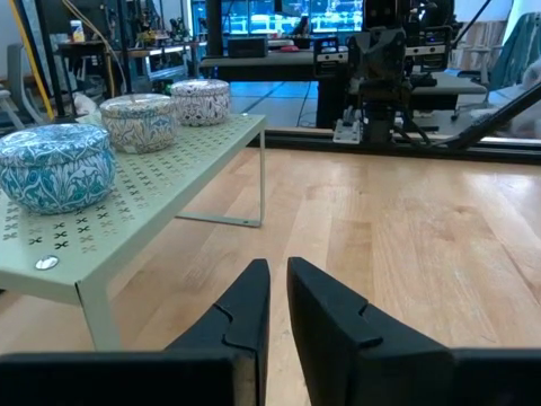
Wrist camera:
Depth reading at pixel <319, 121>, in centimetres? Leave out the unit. 111.7
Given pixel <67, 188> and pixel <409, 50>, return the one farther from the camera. pixel <409, 50>
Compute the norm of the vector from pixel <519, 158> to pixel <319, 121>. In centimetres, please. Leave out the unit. 55.2
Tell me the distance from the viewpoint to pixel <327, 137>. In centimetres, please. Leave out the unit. 77.8
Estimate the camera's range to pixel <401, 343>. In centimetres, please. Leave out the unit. 6.0
